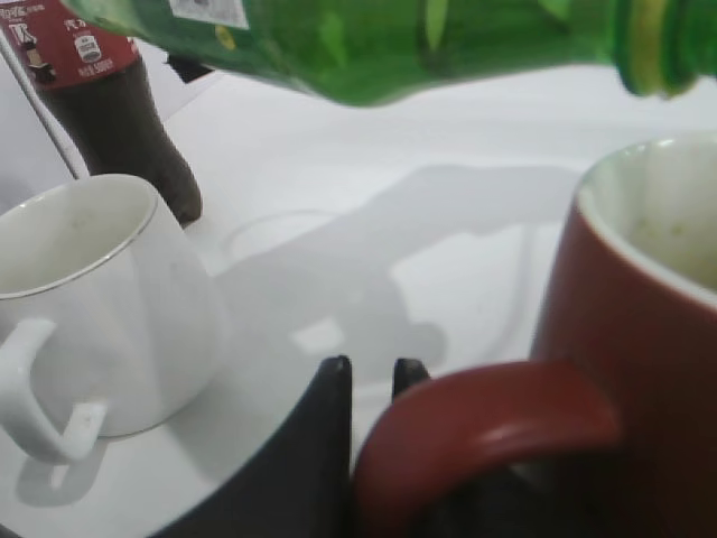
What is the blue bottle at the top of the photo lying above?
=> The bottle is green, not blue.
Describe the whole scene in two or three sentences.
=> A white mug and a dark red mug stand on a shiny white surface, with a dark cola bottle with a red label behind the white one. A green bottle stretches sideways across the top of the view. Dark gripper fingers reach in from the bottom, close to the red mug's handle.
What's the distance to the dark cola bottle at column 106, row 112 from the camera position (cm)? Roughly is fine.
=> 31 centimetres
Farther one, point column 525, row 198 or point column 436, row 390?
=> Point column 525, row 198
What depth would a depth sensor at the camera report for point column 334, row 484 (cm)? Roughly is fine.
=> 7 centimetres
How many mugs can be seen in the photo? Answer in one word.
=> Two
